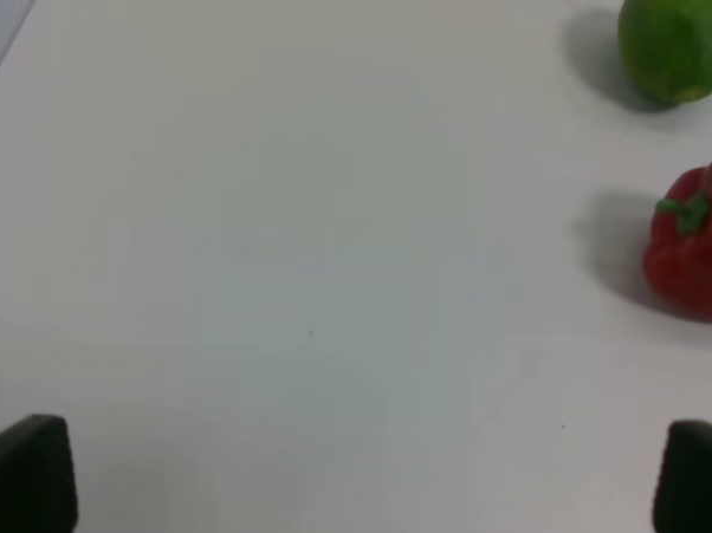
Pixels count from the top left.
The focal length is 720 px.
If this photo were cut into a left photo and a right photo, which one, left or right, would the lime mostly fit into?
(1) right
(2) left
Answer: 1
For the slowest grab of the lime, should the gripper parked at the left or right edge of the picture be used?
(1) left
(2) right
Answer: 1
